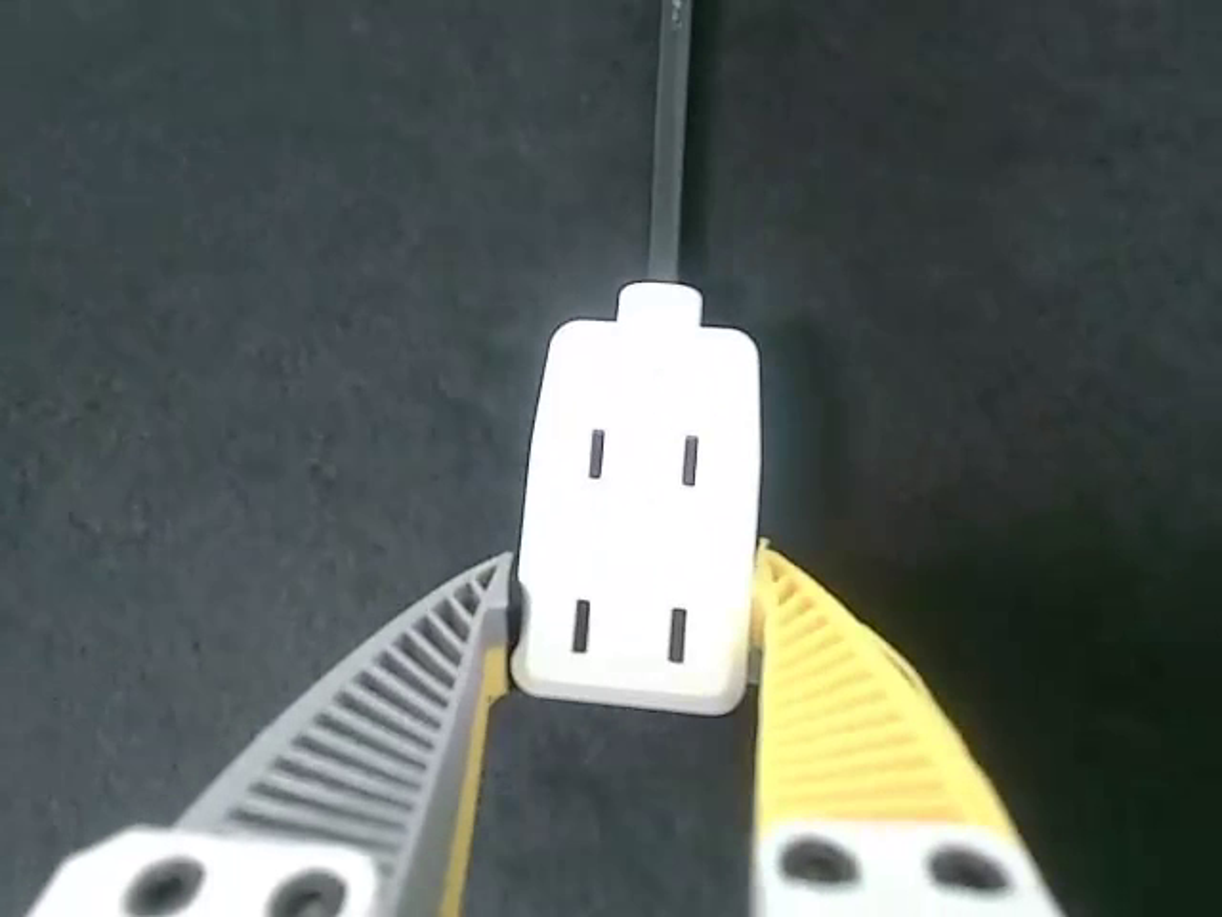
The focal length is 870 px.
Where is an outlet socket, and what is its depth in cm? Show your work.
Position in the image: (638, 505)
Opposite edges: (625, 705), (657, 284)
Apparent size = √((657 - 625)² + (705 - 284)²) = 422 px
Physical size ≈ 5.1 cm
Distance from the camera = focal length · physical size / apparent size = 870 · 5.1 / 422 = 10.5 cm
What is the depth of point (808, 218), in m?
0.116
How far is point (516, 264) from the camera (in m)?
0.126
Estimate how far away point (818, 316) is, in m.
0.116
